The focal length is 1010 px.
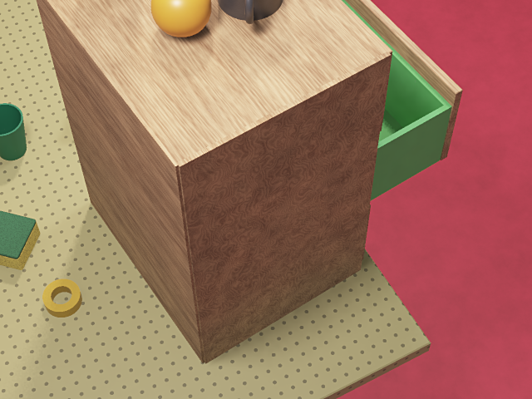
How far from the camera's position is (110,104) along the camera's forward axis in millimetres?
1204

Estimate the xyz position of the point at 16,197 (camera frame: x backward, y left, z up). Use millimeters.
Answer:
(-1669, 415, 3)

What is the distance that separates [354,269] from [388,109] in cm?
25.5

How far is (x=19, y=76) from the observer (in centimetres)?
181.8

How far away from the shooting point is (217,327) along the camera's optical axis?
143.1 centimetres

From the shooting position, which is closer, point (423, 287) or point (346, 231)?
point (346, 231)

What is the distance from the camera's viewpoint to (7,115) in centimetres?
169.5

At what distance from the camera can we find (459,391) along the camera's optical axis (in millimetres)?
2261

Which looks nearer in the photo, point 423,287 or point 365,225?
point 365,225

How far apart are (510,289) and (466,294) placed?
108mm

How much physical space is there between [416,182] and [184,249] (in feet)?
4.70

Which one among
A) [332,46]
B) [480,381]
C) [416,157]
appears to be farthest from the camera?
[480,381]

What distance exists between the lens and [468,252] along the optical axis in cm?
246.6

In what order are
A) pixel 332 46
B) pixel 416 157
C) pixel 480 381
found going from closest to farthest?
pixel 332 46 < pixel 416 157 < pixel 480 381

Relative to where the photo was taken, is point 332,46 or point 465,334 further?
point 465,334

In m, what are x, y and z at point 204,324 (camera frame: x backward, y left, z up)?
(-1.398, 0.086, -0.174)

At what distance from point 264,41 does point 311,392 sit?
550mm

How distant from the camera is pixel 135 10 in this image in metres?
1.22

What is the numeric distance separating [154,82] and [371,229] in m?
1.42

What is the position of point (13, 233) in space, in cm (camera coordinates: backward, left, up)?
(-158.0, 39.6, -5.4)

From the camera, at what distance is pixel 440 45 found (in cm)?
285.3

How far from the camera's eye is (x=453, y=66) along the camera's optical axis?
2808mm

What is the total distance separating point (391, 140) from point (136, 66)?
1.246 feet
